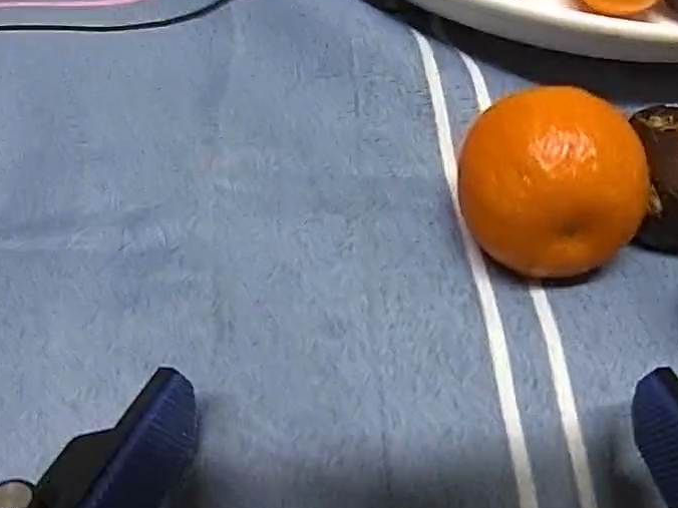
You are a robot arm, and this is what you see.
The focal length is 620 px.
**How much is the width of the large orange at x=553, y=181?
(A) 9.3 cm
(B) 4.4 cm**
B

